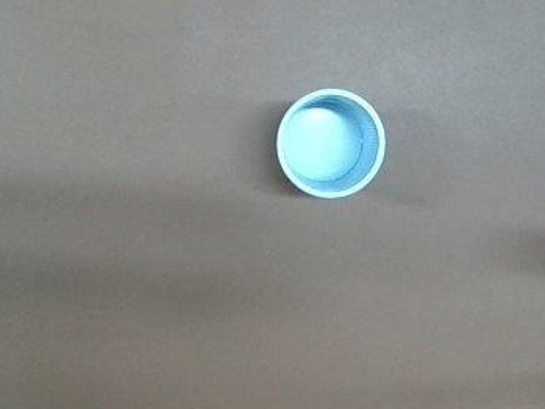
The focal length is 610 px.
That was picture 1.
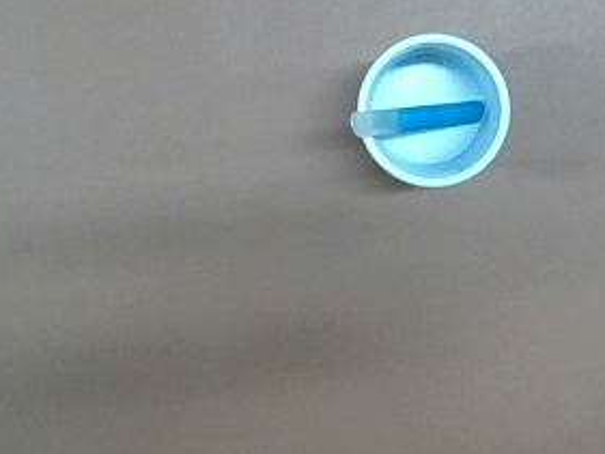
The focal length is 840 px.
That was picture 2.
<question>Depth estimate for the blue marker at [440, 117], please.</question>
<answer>542 millimetres</answer>
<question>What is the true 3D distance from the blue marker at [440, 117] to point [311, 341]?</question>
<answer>195 millimetres</answer>
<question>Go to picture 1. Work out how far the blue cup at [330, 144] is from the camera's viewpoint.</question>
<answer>592 millimetres</answer>
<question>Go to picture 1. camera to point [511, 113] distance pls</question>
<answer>589 millimetres</answer>
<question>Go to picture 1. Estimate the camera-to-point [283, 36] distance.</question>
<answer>586 millimetres</answer>
